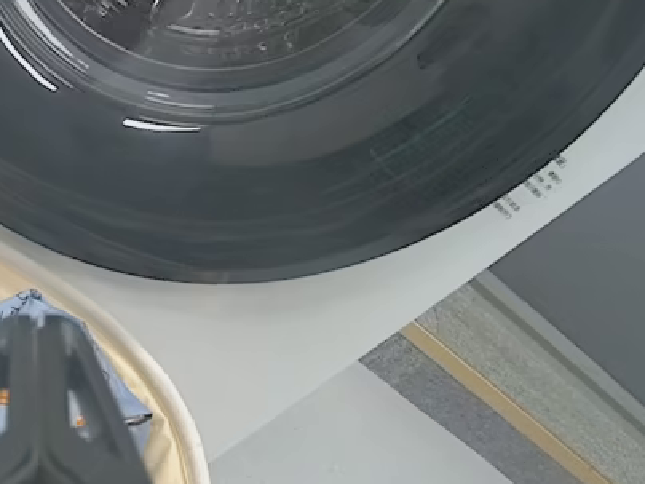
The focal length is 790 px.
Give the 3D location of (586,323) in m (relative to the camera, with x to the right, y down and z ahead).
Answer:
(0.476, 0.157, 1.697)

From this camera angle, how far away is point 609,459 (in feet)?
5.213

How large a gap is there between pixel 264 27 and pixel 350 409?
0.839m

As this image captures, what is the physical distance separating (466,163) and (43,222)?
9.91 inches

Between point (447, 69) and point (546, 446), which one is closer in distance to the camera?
point (447, 69)

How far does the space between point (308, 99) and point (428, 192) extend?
0.087m

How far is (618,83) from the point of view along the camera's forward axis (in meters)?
0.462

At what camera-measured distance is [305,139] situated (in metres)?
0.491

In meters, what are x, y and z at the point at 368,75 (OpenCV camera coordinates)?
(0.024, -0.095, 0.483)

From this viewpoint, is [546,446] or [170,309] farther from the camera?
[546,446]

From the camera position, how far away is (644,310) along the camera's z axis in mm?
1678

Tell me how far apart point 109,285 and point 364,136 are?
209 mm

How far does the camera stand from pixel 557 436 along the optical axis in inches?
58.50

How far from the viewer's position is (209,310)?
57.1 cm

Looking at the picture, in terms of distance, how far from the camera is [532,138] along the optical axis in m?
0.474

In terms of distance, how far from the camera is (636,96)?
50.5cm

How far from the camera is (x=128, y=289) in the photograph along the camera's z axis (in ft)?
1.838

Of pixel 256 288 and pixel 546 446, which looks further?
pixel 546 446

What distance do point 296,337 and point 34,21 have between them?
0.939ft

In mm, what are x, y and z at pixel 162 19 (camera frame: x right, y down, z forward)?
(-98, -141, 495)

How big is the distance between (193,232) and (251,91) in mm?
95
